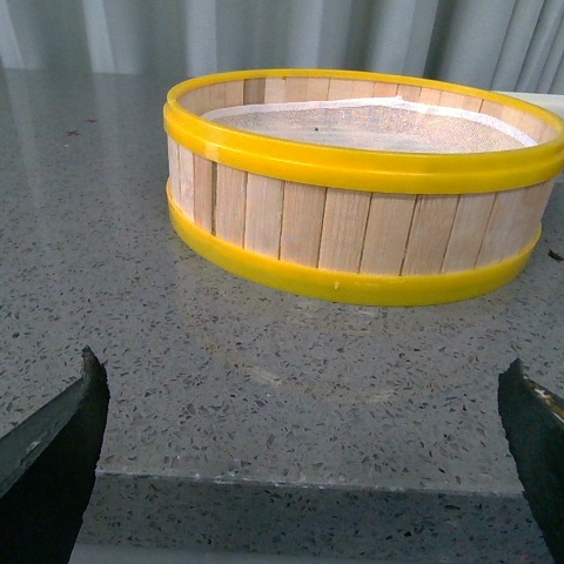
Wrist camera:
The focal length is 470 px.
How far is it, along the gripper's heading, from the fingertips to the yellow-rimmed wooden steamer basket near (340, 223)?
roughly 104 mm

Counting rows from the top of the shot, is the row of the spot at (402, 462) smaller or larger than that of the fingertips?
larger

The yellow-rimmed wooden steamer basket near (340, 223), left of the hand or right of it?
right

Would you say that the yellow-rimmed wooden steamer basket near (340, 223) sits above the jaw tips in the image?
yes

